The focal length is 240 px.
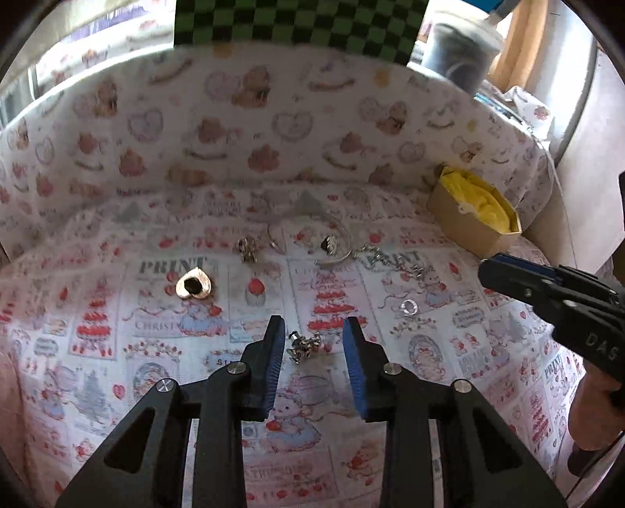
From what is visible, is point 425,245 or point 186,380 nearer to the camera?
point 186,380

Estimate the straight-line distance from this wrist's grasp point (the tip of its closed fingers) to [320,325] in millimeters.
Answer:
18

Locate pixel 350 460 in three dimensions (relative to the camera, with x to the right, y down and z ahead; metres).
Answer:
(0.021, 0.107, 0.095)

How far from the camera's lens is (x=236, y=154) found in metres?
0.196

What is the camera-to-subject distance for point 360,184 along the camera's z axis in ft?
0.825

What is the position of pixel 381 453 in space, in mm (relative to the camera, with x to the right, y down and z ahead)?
(39, 108, 98)

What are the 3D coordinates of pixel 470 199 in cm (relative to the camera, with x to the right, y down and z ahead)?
(20.3, -7.9, 25.0)

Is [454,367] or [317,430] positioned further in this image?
[454,367]

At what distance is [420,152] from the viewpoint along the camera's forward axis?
0.229 meters

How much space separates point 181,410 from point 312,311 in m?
0.103

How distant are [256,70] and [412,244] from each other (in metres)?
0.200

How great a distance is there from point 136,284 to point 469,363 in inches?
9.71

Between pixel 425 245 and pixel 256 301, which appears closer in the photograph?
pixel 256 301

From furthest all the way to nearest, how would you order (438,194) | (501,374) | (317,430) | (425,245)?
(438,194), (425,245), (501,374), (317,430)

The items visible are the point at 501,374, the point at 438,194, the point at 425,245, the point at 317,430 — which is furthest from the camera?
the point at 438,194

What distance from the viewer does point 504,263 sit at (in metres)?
0.109

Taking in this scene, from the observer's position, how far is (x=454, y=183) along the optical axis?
25.2cm

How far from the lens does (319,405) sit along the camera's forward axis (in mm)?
114

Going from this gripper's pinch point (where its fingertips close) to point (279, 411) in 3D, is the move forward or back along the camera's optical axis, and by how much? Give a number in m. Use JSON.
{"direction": "back", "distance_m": 0.022}

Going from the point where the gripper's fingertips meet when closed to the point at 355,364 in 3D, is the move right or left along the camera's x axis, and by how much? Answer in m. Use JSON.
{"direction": "right", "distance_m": 0.017}

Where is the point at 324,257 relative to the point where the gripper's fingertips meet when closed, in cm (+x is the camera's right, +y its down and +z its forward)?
(1.0, -3.8, 5.1)

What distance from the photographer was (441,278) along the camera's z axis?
186mm

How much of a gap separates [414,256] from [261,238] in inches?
5.16

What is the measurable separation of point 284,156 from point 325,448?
0.230 metres

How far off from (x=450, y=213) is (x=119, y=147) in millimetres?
332

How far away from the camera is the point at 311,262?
0.177 meters

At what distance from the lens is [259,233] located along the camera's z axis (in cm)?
18.4
